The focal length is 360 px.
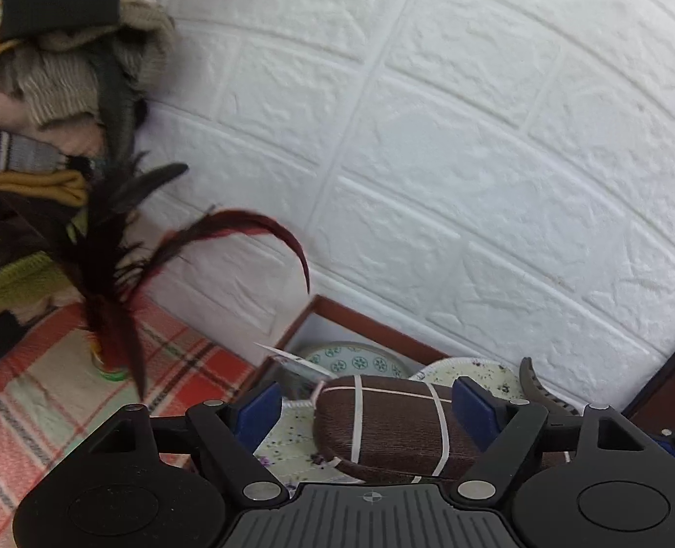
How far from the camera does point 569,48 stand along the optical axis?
161 mm

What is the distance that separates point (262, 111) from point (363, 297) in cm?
16.0

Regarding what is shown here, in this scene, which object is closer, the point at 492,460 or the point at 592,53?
the point at 492,460

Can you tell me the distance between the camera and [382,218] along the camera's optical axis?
0.816 ft

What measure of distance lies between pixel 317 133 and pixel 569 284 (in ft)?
0.680

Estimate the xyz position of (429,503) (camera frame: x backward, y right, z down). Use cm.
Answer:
(-5.1, 1.5, 3.9)

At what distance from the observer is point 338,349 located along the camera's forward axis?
259 mm

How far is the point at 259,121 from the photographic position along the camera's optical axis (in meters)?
0.246

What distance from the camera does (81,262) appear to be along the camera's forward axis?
0.196 meters

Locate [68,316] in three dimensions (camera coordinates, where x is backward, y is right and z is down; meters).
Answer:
(-0.277, -0.259, 0.035)

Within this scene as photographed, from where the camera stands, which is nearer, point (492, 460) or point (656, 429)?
point (492, 460)

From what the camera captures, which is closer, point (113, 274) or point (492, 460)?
point (492, 460)

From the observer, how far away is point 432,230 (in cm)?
24.1

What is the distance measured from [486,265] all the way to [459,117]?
0.102 m

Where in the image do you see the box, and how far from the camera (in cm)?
[379,330], 28.0 cm

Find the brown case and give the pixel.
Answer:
(386,428)

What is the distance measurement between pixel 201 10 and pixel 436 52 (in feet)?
0.613

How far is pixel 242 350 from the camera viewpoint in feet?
1.105

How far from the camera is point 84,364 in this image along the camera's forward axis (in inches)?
9.81
